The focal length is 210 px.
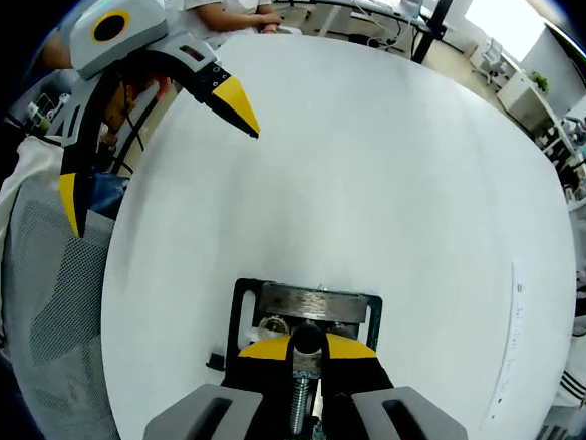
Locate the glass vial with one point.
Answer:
(269, 327)

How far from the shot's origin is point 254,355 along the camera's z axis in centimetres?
7.7

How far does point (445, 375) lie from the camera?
150 millimetres

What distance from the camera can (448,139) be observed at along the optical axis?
25.3 cm

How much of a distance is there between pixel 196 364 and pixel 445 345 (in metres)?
0.271

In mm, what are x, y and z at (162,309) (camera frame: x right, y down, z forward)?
(-137, 90, 174)

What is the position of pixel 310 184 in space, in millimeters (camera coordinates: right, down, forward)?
(18, -37, 218)

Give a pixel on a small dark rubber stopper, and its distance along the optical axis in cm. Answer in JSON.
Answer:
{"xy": [306, 337], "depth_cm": 11.2}

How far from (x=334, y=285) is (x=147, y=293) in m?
0.198

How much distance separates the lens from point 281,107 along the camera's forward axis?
254 mm

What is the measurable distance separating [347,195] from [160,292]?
0.730 ft

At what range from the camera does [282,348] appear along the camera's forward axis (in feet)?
0.281

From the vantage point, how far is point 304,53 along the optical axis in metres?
0.309

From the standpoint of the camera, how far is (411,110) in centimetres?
26.7

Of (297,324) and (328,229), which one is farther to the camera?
(328,229)

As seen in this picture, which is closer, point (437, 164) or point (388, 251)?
point (388, 251)

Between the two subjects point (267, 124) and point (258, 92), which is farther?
point (258, 92)

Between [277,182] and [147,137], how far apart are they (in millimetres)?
1518

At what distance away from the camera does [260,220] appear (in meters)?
0.205
